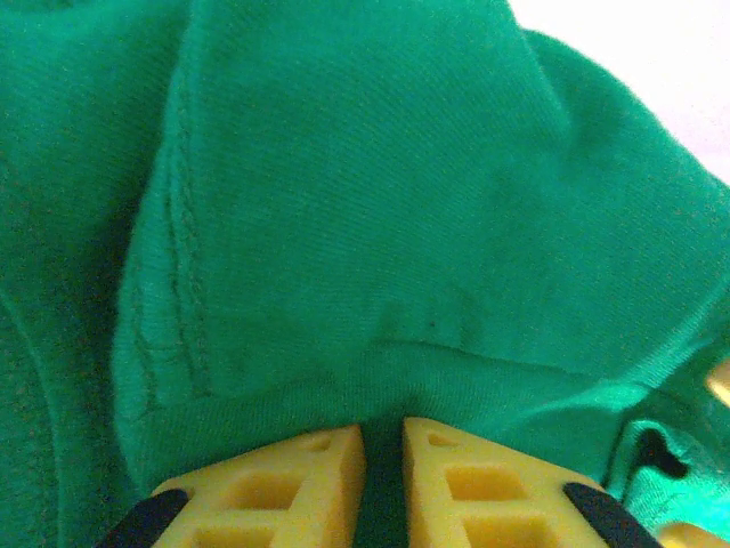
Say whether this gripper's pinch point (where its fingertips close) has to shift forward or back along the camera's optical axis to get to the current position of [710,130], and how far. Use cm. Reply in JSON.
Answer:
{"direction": "forward", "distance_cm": 3.7}

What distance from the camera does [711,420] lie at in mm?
105

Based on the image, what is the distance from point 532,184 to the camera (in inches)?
3.03

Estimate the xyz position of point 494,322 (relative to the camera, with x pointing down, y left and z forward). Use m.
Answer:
(0.009, -0.024, 0.083)

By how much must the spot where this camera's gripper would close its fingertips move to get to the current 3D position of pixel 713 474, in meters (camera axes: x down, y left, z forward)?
(0.010, -0.076, 0.006)

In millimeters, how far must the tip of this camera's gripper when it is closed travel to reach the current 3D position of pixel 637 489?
62

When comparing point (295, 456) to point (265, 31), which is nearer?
point (265, 31)

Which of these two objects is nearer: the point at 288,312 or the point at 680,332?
the point at 288,312

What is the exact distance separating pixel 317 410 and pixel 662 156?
0.075 m

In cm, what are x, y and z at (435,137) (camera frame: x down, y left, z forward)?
(-2.0, -1.0, 6.6)

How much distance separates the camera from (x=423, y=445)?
0.249 feet

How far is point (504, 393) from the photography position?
8.7cm

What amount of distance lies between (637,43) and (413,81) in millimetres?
82

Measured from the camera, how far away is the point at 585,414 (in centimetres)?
9.9

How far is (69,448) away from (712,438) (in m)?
0.131

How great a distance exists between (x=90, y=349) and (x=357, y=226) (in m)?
0.040

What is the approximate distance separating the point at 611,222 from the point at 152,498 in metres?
0.086

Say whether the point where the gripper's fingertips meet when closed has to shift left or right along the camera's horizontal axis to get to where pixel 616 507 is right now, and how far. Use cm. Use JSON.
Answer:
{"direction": "right", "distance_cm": 3.1}

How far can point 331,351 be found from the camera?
7.0 centimetres

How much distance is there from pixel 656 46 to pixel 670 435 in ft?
0.310

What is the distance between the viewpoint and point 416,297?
0.076 meters

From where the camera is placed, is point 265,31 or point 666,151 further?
point 666,151

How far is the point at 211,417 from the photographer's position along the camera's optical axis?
0.210ft

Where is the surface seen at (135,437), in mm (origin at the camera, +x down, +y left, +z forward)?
(22, 31, 60)

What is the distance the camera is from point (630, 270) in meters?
0.084
